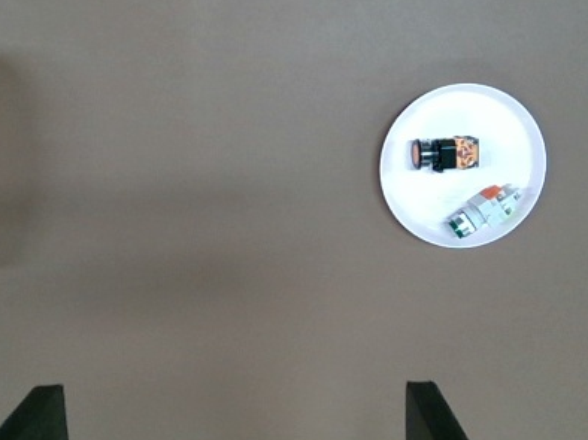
Q: the white plate how wide
No need to be exact.
A: Around 18cm.
Q: Find the depth of the white plate. No need to be exact.
A: Around 66cm.
